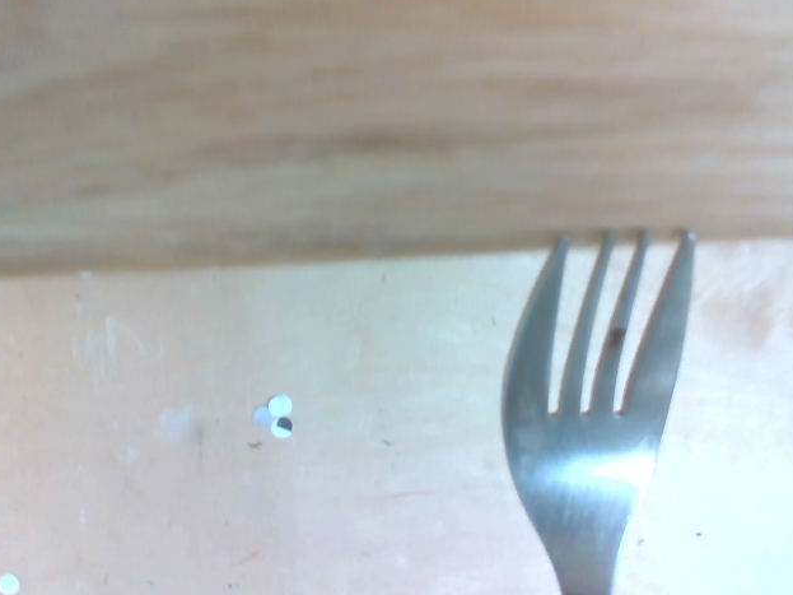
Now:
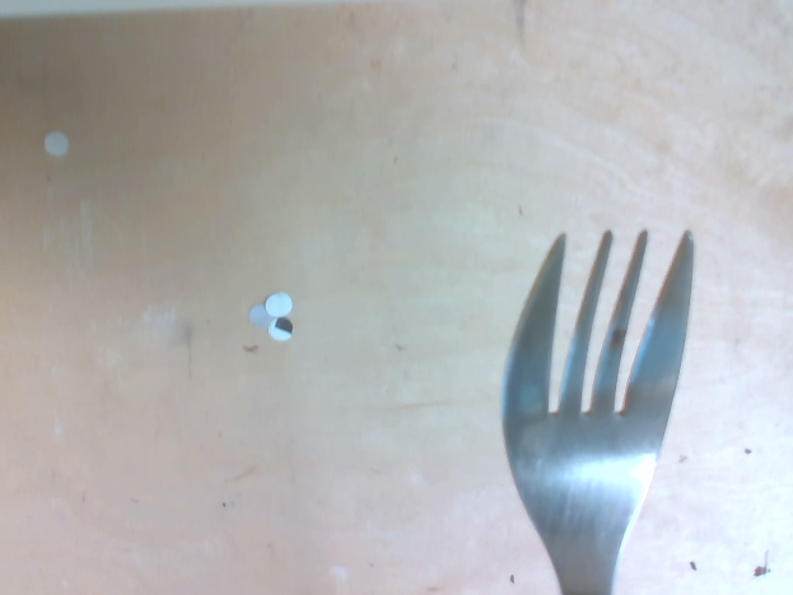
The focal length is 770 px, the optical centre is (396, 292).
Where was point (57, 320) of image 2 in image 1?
[84, 421]
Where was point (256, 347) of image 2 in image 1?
[259, 443]
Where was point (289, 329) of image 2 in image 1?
[289, 427]
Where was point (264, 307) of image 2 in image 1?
[266, 408]
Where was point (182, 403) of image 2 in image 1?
[193, 494]
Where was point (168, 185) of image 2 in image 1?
[183, 301]
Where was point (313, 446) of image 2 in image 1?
[310, 532]
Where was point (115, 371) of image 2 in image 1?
[134, 466]
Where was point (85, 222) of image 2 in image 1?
[110, 334]
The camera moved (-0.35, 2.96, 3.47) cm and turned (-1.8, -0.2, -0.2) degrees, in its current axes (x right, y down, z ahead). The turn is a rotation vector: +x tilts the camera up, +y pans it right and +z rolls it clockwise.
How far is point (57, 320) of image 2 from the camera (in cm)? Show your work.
Same point in image 1: (84, 421)
Lens distortion: small
With the camera's turn undone = (84, 421) rotated by (1.8, 0.2, 0.2) degrees = (88, 395)
Disparity in y = 395 − 320 = 75 px
Pixels from centre = 395 − 292 = 103 px
Depth = (focal length × move down − pixels from centre × move ahead) ÷ disparity = (770 × 2.96 − 103 × 3.47) ÷ 75 = (2279.2 − 357.41) ÷ 75 = 1921.79 ÷ 75 = 25.6 cm
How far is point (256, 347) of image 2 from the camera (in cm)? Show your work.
Same point in image 1: (259, 443)
Lens distortion: small
With the camera's turn undone = (259, 443) rotated by (1.8, 0.2, 0.2) degrees = (262, 417)
Disparity in y = 417 − 347 = 70 px
Pixels from centre = 417 − 292 = 125 px
Depth = (focal length × move down − pixels from centre × move ahead) ÷ disparity = (770 × 2.96 − 125 × 3.47) ÷ 70 = (2279.2 − 433.75) ÷ 70 = 1845.45 ÷ 70 = 26.4 cm
